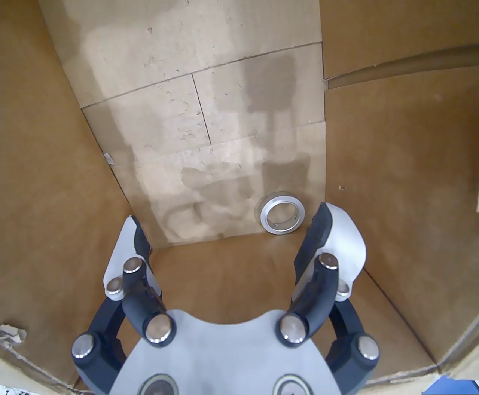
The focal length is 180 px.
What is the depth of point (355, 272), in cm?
7.9
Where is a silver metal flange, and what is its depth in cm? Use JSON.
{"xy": [271, 201], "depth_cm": 19.7}
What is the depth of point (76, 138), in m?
0.153
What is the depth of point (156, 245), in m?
0.233
